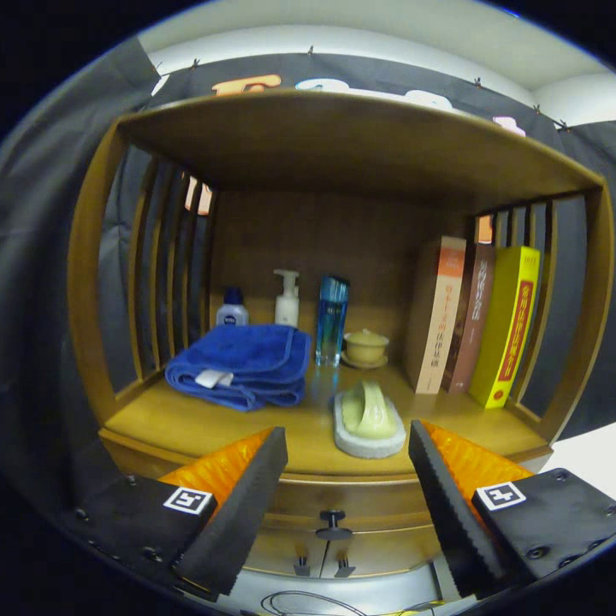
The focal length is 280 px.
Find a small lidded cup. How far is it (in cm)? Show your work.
Pixel: (366, 346)
Edge pixels: (345, 347), (386, 351)
Span in the image = √((386 - 345)² + (351 - 347)²) = 41 px
Physical span ≈ 7.6 cm
Depth = focal length × physical span / span in the image = 280 × 7.6 / 41 = 51.9 cm
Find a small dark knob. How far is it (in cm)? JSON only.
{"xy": [333, 524], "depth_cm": 23.2}
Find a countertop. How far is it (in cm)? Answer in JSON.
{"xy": [197, 424], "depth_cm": 27.4}
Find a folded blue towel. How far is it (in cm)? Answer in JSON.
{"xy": [242, 366], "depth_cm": 34.4}
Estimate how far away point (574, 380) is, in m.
0.241
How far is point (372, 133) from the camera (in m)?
0.241
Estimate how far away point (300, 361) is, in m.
0.384
